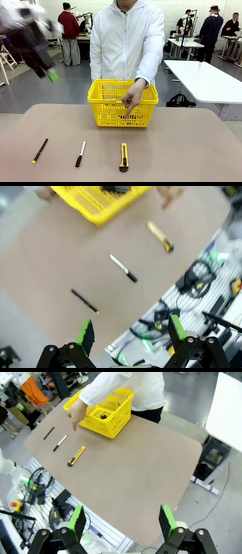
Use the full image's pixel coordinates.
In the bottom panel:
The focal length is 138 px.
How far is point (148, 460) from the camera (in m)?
0.670
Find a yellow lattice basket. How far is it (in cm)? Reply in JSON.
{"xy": [113, 419], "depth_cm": 63.2}
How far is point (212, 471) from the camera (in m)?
1.405
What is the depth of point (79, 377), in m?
2.863
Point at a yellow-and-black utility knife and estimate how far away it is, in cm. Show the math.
Location: (76, 456)
Opposite edges: (68, 466), (85, 447)
Span in the image = √((85 - 68)² + (466 - 447)²) = 25 px
True span ≈ 14.2 cm
Depth = focal length · true span / span in the image = 138 · 14.2 / 25 = 78.4 cm
